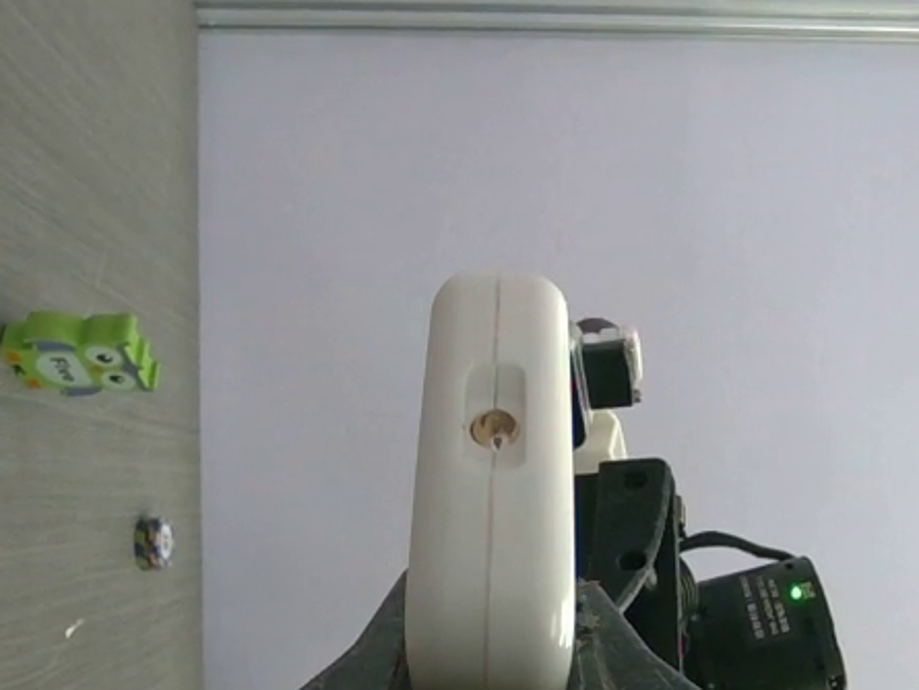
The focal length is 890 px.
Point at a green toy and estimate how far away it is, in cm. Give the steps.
Location: (75, 354)
Endpoints: (1, 354), (151, 354)
Apparent size = 151 - 1 = 150 px
True size ~ 7.6 cm
Depth = focal length * true size / apparent size = 890 * 7.6 / 150 = 45.1 cm
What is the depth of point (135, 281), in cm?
66.8
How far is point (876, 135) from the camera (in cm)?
94.1
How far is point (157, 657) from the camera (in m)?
0.706
